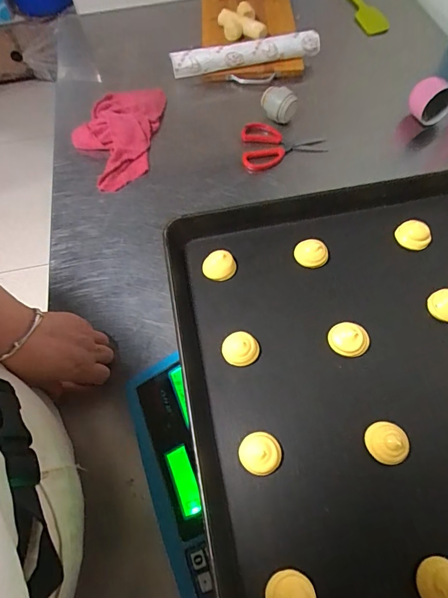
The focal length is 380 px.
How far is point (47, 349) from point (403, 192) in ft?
1.328

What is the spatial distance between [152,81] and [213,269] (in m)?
0.685

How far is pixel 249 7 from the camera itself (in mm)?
704

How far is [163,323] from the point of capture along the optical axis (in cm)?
50.4

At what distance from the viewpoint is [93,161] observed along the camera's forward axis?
66.2cm

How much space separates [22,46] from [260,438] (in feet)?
8.378

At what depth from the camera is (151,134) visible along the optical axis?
70.1 centimetres

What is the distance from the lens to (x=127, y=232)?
58.0 centimetres

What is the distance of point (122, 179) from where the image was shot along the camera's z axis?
2.072 ft

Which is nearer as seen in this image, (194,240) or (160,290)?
(194,240)

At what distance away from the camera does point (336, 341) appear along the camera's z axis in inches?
13.78

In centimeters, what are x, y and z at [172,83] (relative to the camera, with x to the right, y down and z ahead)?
(-9.5, -39.6, 70.6)

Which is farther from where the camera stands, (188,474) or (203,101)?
(203,101)

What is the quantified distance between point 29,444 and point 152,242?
13.23 inches

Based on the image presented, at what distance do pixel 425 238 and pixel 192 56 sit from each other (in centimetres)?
53.5

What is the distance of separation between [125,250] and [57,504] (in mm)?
357

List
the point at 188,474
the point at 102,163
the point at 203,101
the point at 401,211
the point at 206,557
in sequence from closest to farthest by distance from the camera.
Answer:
the point at 206,557 → the point at 188,474 → the point at 401,211 → the point at 102,163 → the point at 203,101

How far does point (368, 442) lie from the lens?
31.3cm

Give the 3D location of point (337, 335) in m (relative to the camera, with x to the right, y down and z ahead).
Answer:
(0.105, 0.033, 0.353)

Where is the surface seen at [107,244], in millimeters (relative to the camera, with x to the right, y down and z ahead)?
(-174, -81, 569)

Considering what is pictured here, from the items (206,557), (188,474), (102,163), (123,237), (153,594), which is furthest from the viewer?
(102,163)

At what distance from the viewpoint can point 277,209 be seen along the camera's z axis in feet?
1.336

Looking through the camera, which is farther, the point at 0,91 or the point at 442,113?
the point at 0,91
